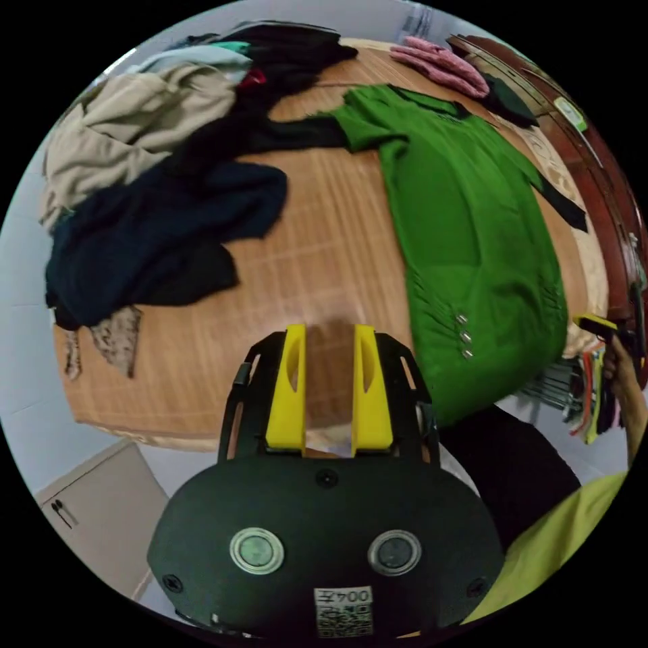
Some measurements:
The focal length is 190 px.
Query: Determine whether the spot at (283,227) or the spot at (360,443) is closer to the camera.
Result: The spot at (360,443).
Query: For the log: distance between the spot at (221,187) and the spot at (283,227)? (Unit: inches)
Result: 4.2 in.
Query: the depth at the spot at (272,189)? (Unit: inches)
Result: 7.8 in.
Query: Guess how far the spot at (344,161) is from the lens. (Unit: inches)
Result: 8.1 in.
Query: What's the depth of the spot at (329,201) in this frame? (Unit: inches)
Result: 8.3 in.
